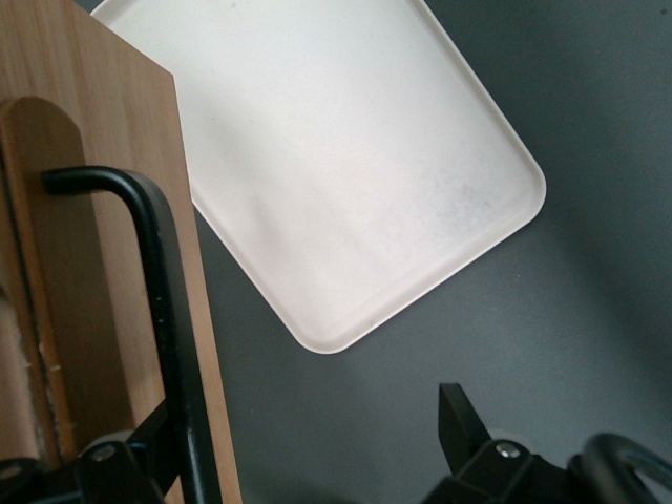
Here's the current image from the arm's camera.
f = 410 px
- the spot at (x=401, y=155) observed depth (cm): 36.6
- camera range to the spot at (x=377, y=450) (cm): 40.7
- the spot at (x=274, y=112) camera depth (cm): 36.9
- the spot at (x=357, y=476) distance from viewpoint (cm): 41.2
